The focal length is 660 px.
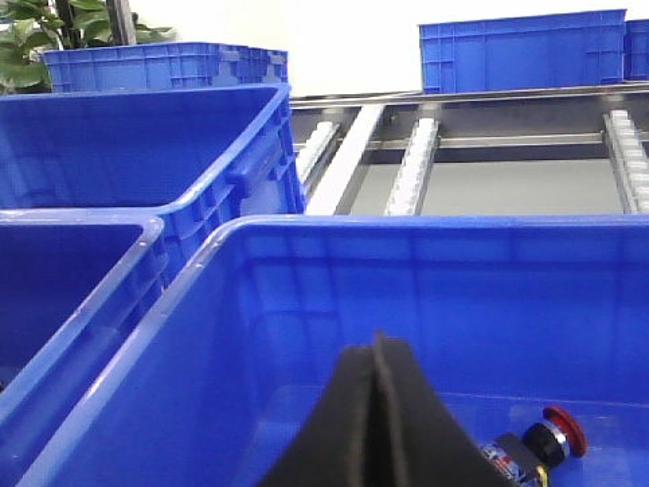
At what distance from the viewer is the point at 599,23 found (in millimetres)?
1356

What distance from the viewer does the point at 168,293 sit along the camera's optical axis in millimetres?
431

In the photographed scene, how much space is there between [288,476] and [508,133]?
1.095 meters

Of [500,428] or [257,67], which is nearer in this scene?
[500,428]

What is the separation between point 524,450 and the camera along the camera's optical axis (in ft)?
1.472

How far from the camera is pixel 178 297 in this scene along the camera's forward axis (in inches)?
16.80

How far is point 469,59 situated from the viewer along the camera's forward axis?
1.441 m

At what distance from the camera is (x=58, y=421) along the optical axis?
39.3cm

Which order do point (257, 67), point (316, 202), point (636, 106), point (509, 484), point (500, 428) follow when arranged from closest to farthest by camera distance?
point (509, 484) → point (500, 428) → point (316, 202) → point (636, 106) → point (257, 67)

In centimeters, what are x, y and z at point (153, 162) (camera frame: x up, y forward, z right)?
(10.7, 88.2, -22.4)

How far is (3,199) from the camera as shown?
912 millimetres

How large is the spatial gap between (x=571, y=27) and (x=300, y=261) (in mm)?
1131

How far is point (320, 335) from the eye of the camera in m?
0.533

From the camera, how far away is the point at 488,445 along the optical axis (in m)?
0.456

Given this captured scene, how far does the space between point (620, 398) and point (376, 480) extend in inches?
18.07

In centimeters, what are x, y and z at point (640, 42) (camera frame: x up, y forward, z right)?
(51.5, 164.5, 80.9)

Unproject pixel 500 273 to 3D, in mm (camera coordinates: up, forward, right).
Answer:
(-21, 461, 124)

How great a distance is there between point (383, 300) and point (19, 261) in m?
0.308

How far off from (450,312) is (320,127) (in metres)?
0.690

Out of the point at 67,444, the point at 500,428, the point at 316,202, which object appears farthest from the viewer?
the point at 316,202

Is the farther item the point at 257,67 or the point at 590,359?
the point at 257,67

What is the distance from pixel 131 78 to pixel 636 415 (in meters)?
1.465

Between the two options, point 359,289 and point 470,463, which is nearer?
point 470,463
